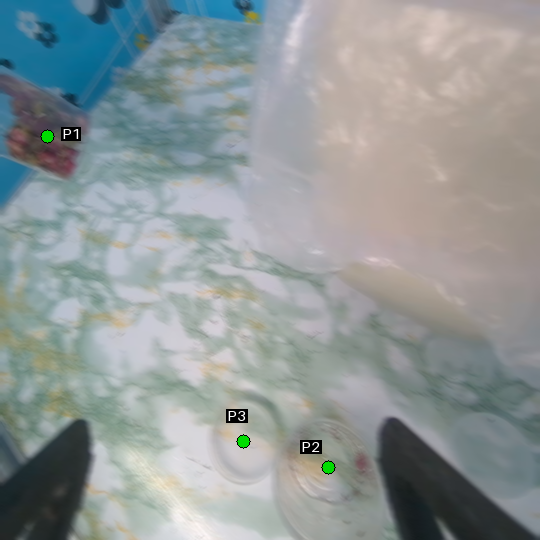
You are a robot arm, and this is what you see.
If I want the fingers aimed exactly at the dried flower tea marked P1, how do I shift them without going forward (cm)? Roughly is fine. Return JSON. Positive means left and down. {"left_cm": 14, "down_cm": -7}
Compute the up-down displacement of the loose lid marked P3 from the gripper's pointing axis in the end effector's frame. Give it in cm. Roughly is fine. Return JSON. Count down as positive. {"down_cm": 19}
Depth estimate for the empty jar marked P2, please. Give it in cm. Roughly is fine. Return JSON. {"result_cm": 27}
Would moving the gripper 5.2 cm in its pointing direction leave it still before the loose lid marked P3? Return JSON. {"result": true}
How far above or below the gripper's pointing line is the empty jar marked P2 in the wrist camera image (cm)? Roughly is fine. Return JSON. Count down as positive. {"down_cm": 18}
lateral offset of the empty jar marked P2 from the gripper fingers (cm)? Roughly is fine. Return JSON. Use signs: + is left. {"left_cm": -9}
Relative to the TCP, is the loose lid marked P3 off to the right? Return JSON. {"result": true}
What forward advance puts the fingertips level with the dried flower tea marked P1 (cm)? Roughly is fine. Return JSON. {"result_cm": 19}
